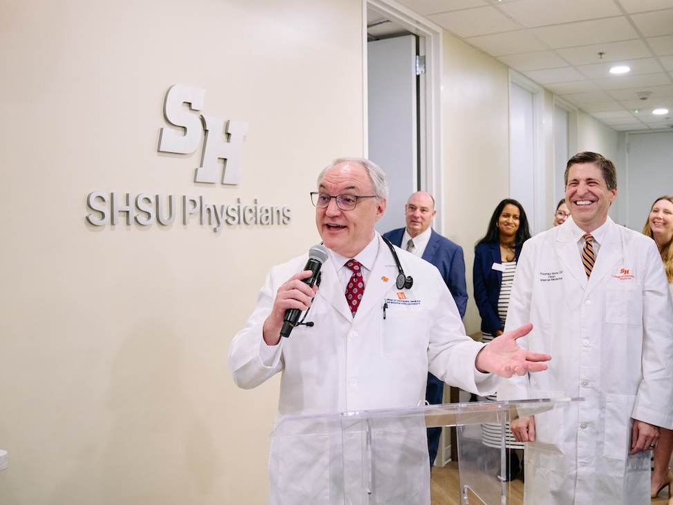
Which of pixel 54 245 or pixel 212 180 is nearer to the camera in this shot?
pixel 54 245

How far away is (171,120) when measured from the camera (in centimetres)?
263

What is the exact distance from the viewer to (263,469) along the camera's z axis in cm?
317

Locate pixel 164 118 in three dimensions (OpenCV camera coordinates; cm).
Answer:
(-72, -56, 263)

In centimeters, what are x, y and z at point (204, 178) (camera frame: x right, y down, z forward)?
(-59, -33, 280)

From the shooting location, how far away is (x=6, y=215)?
2.09m

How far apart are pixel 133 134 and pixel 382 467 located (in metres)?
1.71

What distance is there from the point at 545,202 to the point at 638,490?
5512mm

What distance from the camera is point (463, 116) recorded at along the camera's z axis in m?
5.36

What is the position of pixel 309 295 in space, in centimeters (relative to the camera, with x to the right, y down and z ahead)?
(-7, 11, 166)

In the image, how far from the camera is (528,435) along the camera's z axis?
149cm

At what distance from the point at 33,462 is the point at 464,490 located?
5.10 ft

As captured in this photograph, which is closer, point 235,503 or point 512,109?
point 235,503

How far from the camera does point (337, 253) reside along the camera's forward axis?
212 centimetres

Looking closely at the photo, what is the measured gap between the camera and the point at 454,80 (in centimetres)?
517

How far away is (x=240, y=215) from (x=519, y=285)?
1.32 m

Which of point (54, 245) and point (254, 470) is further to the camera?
point (254, 470)

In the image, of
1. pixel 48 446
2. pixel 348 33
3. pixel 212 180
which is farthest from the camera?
pixel 348 33

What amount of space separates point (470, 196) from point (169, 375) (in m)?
3.58

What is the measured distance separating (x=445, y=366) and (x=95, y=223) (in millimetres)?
1362

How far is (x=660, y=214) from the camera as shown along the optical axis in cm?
418

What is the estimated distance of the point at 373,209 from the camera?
6.76ft

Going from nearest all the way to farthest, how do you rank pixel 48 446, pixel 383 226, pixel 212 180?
pixel 48 446 → pixel 212 180 → pixel 383 226
